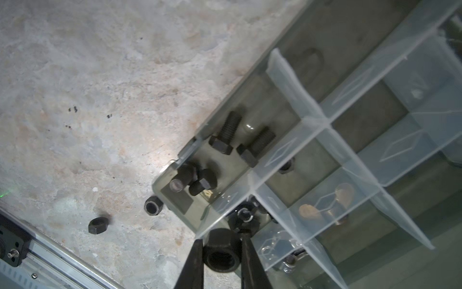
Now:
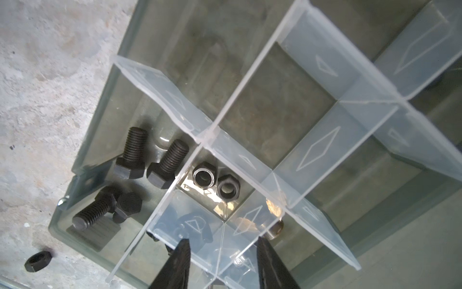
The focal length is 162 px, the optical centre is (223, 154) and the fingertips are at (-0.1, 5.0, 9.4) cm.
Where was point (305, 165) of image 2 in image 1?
[389, 157]
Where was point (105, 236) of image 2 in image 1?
[185, 204]
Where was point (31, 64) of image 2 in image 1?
[153, 49]
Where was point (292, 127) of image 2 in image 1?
[366, 130]
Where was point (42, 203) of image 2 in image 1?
[117, 170]
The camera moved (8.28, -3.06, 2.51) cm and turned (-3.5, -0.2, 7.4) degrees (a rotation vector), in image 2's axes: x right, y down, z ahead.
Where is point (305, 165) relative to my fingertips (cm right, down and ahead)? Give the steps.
Same point in image 1: (389, 157)
Lens distortion: small
Corrected for the turn = (389, 157) rotated by (3.5, 0.2, -7.4) degrees = (389, 125)
Parallax in x = 389 − 305 = 84 px
Pixels from centre = 389 − 223 = 166 px
Depth = (focal length × move right − pixels from centre × move ahead) / parallax = (162 × 8.28 − 166 × 2.51) / 84 = (1341.36 − 416.66) / 84 = 924.7 / 84 = 11.0 cm
Right of the camera = (x − centre x) × depth / focal length = (305 − 223) × 11.0 / 162 = 5.6 cm
Down from the camera = (y − centre y) × depth / focal length = (165 − 154) × 11.0 / 162 = 0.7 cm
From the fingertips = (right, down, depth) − fingertips = (5.6, 0.7, 11.0) − (-0.1, 5.0, 9.4) = (5.7, -4.3, 1.6) cm
If I closed now, would that point be between the fingertips? no
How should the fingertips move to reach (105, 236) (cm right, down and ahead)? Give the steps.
Same point in image 1: (185, 204)
Lens distortion: small
Corrected for the turn = (185, 204) rotated by (3.5, 0.2, -7.4) degrees = (192, 198)
Parallax in x = 192 − 105 = 87 px
Pixels from centre = 192 − 223 = -31 px
Depth = (focal length × move right − pixels from centre × move ahead) / parallax = (162 × 8.28 − (-31) × 2.51) / 87 = (1341.36 − (-77.81)) / 87 = 1419.17 / 87 = 16.3 cm
Right of the camera ≈ -11.8 cm
Down from the camera ≈ 7.7 cm
From the fingertips = (right, down, depth) − fingertips = (-11.8, 7.7, 16.3) − (-0.1, 5.0, 9.4) = (-11.7, 2.7, 6.9) cm
If I closed now, would that point be between the fingertips? no
